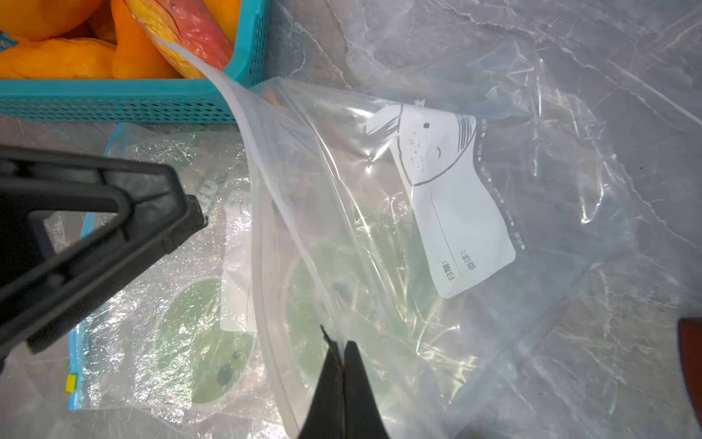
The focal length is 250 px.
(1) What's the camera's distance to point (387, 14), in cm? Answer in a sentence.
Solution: The camera is separated from point (387, 14) by 29.6 cm.
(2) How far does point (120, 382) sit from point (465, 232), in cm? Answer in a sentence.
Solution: The 3D distance between point (465, 232) and point (120, 382) comes to 36.8 cm.
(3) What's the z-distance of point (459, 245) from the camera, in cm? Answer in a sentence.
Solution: Point (459, 245) has a depth from the camera of 24.3 cm.
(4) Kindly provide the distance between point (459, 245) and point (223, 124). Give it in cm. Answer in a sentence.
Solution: Going straight from point (459, 245) to point (223, 124) covers 28.1 cm.
